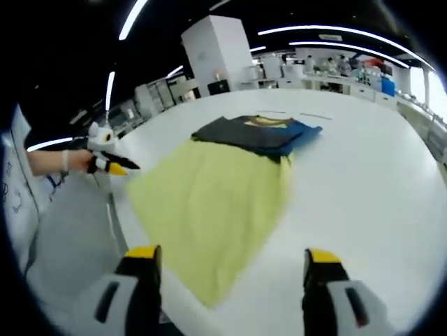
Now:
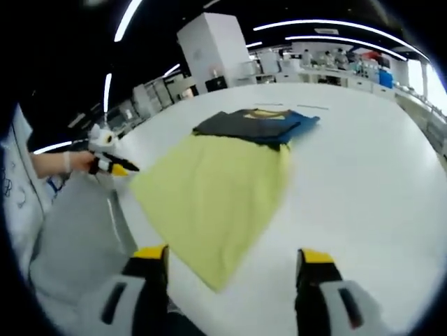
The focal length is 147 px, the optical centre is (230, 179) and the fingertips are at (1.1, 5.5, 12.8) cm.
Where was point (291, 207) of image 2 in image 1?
[291, 220]
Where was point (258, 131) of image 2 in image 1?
[258, 140]
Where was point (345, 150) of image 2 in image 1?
[348, 164]
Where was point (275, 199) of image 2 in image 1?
[275, 214]
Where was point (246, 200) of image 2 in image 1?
[243, 215]
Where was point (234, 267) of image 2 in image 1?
[228, 287]
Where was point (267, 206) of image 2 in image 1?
[265, 222]
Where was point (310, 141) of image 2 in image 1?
[313, 152]
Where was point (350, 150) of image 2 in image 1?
[353, 163]
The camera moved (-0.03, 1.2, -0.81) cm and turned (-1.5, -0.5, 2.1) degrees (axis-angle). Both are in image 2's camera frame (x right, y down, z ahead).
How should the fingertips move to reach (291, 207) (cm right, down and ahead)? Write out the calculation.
Same point in image 1: (291, 220)
Lens distortion: too large to triangulate
Estimated depth ≈ 16.8 cm
Right of the camera ≈ 7.5 cm
Down from the camera ≈ 3.5 cm
From the fingertips = (right, down, depth) − fingertips = (7.5, 3.5, 16.8) − (1.1, 5.5, 12.8) = (6.4, -2.0, 4.0) cm
Between the fingers? no
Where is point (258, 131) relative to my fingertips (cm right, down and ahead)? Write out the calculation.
Same point in image 1: (258, 140)
Lens distortion: small
With the camera's turn undone = (258, 140) rotated by (1.5, 0.5, -2.1) degrees = (258, 135)
Disparity in y = 135 − 131 = 4 px, too small to triangulate
Estimated depth ≈ 32.1 cm
Right of the camera ≈ 6.3 cm
Down from the camera ≈ -11.1 cm
From the fingertips = (right, down, depth) − fingertips = (6.3, -11.1, 32.1) − (1.1, 5.5, 12.8) = (5.2, -16.6, 19.3) cm
Between the fingers? no
